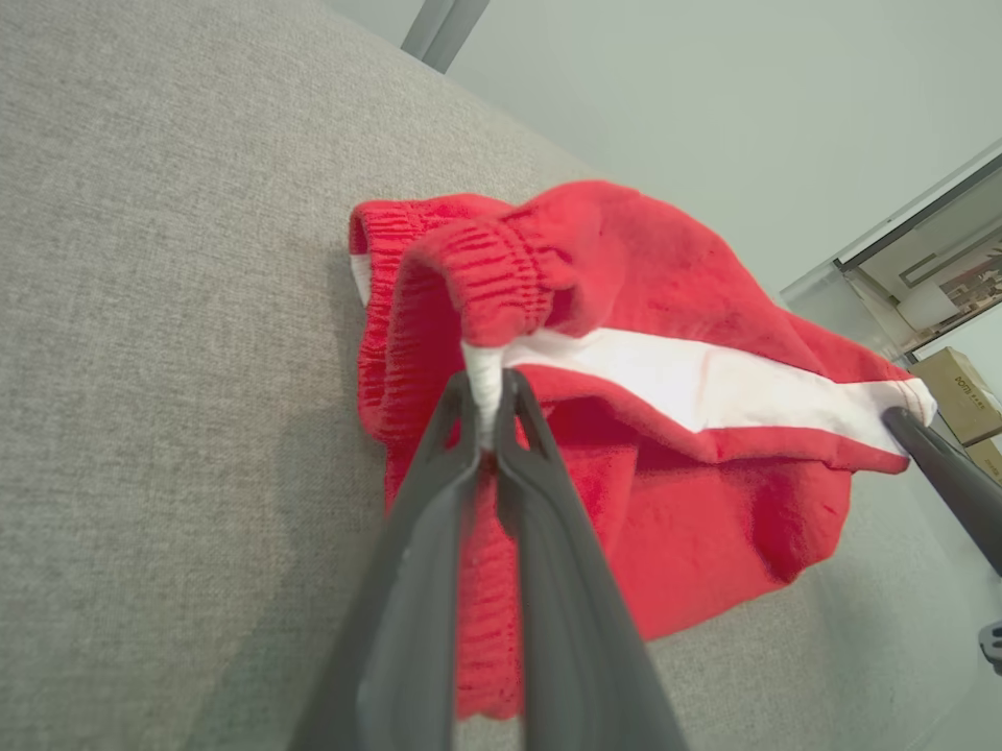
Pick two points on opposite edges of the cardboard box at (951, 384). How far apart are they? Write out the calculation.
Actual size ≈ 49.6 cm
Endpoints: (931, 356), (989, 435)
Apparent size = √((989 − 931)² + (435 − 356)²) = 98 px
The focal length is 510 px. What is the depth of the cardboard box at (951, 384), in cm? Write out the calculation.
Depth = focal length × actual size / apparent size = 510 × 49.6 / 98 = 258.1 cm
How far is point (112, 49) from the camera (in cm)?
16.4
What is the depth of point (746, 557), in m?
0.20
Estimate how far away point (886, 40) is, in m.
0.66
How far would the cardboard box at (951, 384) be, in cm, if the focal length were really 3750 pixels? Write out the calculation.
Depth = focal length × actual size / apparent size = 3750 × 49.6 / 98 = 1898.0 cm
